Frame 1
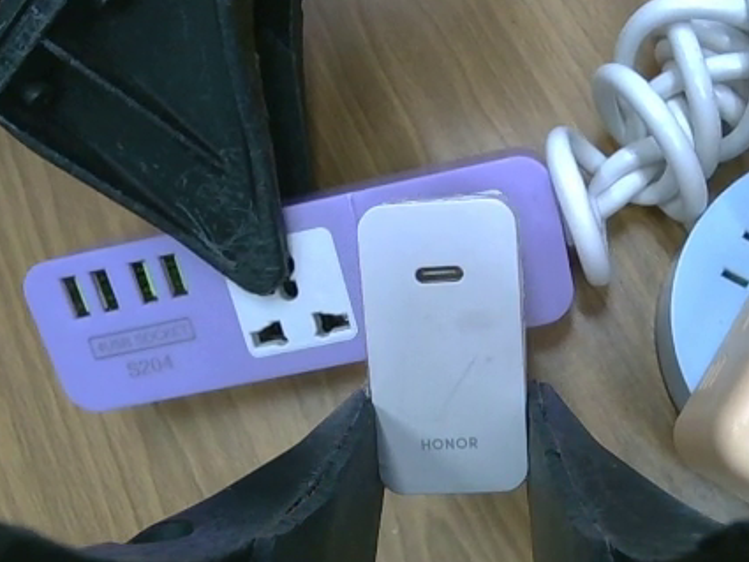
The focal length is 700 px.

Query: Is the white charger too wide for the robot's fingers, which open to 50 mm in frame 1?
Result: No
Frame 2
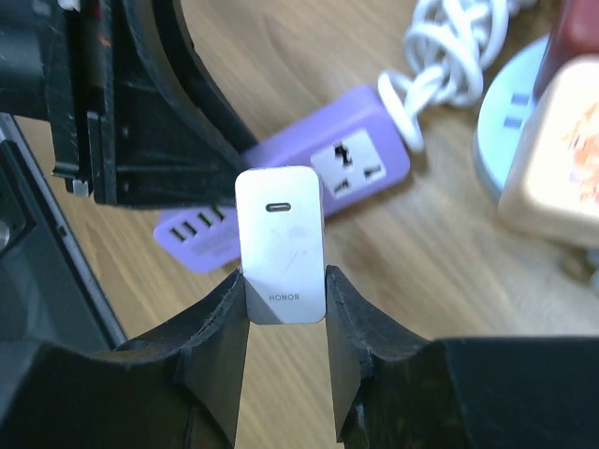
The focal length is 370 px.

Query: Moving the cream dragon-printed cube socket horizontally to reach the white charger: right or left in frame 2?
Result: Left
